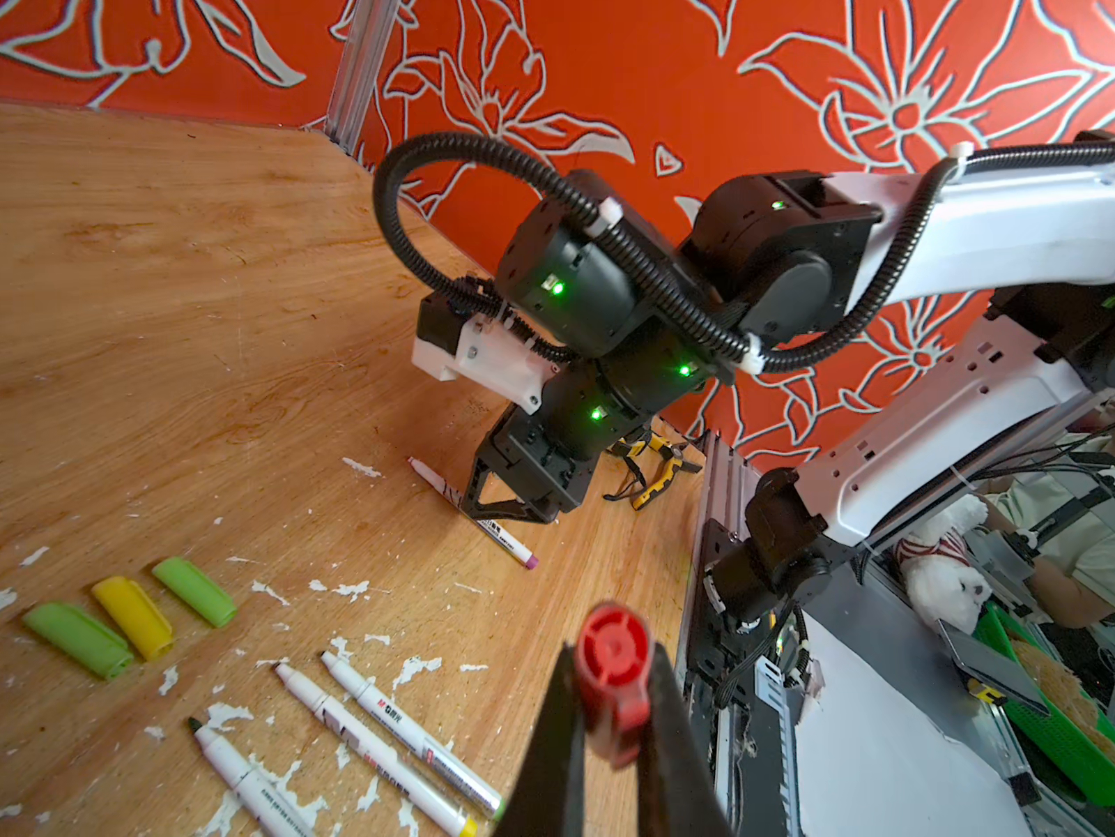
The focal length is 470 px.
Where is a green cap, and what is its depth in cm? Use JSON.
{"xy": [181, 577], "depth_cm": 24.1}
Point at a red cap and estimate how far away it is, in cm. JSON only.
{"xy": [613, 652], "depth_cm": 7.5}
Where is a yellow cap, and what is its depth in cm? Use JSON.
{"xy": [125, 600], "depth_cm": 22.3}
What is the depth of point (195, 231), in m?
0.41
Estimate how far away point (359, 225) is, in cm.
57.0
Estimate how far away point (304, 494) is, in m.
0.32
